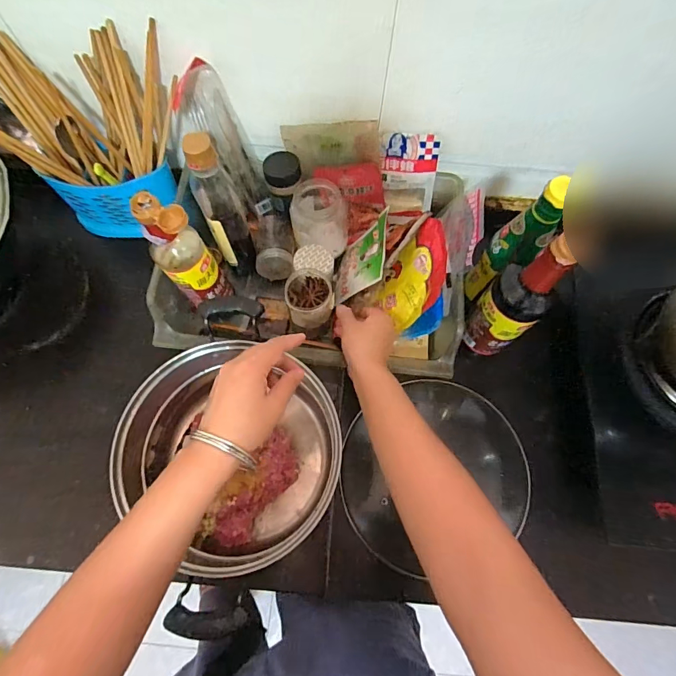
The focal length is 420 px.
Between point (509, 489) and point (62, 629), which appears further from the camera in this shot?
point (509, 489)

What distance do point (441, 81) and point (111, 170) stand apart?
48.8 centimetres

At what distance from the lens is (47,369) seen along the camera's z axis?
64.9 cm

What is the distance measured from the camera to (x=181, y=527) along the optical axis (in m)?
0.315

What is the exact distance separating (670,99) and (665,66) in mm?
41

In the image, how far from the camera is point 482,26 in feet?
1.716

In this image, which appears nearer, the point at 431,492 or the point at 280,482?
the point at 431,492

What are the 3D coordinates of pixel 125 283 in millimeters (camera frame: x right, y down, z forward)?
(-391, -101, 771)

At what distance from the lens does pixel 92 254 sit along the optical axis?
720 mm

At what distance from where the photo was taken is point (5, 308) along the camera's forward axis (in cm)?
64.0

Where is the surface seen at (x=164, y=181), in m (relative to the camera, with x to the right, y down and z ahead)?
(-0.252, -0.227, 0.608)

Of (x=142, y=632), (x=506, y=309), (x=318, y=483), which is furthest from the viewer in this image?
(x=318, y=483)

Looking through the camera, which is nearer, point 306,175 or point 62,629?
point 62,629

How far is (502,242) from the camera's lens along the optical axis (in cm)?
53.5

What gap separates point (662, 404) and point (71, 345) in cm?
85.2

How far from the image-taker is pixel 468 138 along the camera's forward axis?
60.8 centimetres

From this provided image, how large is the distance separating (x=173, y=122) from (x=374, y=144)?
28.6cm

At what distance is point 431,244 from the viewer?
1.742ft

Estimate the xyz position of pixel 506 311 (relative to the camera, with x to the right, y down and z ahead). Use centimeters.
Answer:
(20.2, -3.2, 50.3)

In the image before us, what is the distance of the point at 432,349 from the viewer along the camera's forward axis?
64.0 cm

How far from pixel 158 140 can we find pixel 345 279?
318mm

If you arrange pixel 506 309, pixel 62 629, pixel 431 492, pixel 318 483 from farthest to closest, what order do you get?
pixel 318 483 → pixel 506 309 → pixel 431 492 → pixel 62 629

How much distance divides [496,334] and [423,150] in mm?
279
